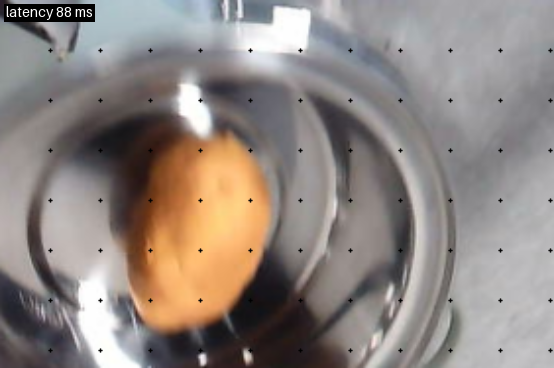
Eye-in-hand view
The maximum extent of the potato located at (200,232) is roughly 3.8 in.
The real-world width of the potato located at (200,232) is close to 2.5 in.
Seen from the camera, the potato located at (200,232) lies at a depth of 12.0 in.
